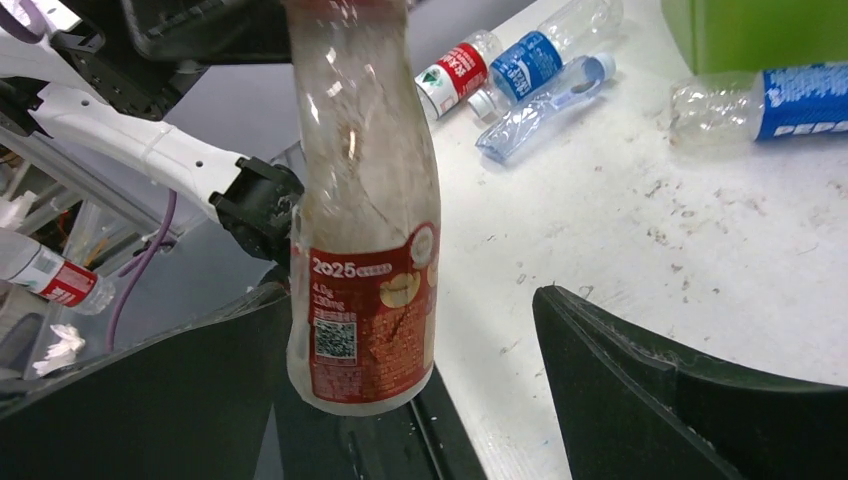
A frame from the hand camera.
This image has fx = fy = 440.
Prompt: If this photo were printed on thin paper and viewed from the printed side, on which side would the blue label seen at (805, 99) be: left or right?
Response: right

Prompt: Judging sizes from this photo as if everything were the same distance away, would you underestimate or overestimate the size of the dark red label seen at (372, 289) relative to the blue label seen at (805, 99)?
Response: overestimate

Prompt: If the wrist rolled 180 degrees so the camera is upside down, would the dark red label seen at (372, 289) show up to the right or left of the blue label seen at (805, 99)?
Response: right

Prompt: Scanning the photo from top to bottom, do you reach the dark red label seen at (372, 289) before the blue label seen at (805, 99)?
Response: no

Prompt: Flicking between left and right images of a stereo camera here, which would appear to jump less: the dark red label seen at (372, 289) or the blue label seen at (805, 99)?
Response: the blue label

